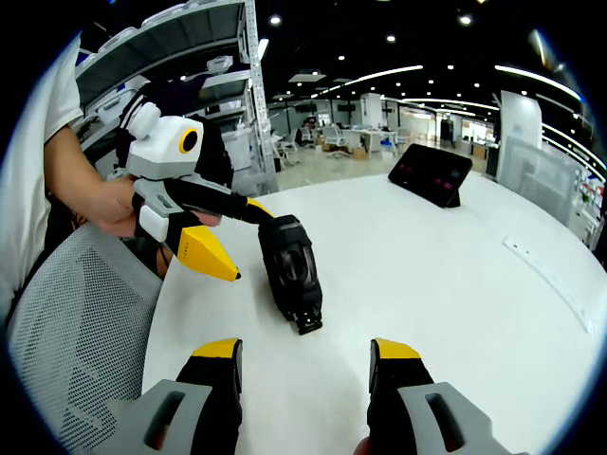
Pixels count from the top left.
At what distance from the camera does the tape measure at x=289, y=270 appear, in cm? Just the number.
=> 17
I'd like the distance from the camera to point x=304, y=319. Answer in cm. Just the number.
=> 18
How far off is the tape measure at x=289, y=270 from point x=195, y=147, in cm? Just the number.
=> 16
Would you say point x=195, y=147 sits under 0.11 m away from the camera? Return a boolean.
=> false
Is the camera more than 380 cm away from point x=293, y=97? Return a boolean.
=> true
